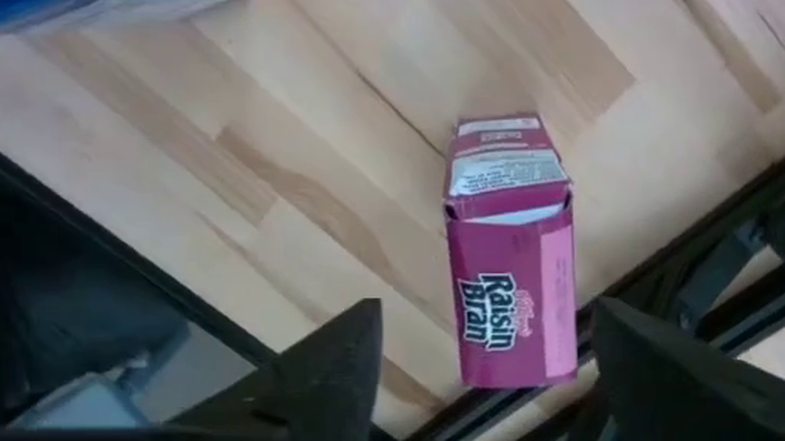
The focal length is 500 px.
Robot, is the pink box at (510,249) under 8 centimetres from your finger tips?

Yes

